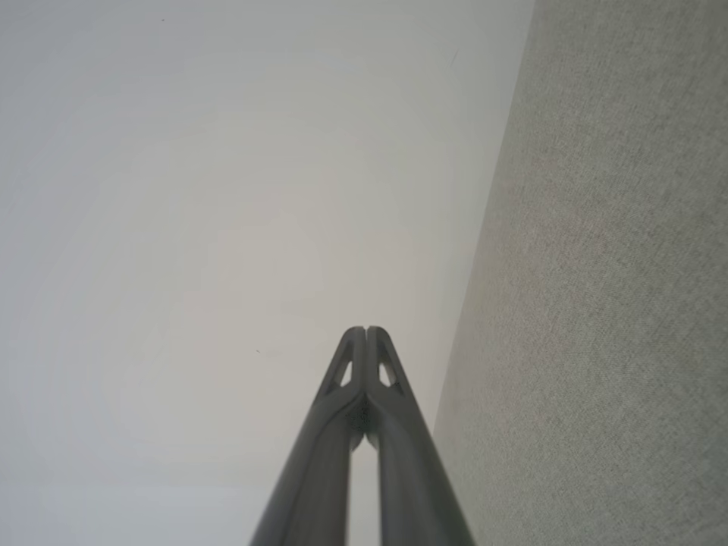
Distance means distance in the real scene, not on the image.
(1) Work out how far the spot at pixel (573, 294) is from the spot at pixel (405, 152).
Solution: 360 mm.
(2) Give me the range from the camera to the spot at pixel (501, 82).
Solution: 482 mm.
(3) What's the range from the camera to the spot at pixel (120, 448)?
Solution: 707 mm.
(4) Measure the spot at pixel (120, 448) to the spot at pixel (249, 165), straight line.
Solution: 617 mm.
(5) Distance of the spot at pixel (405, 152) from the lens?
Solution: 516 mm.
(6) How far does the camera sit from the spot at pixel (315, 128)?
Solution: 494 mm.
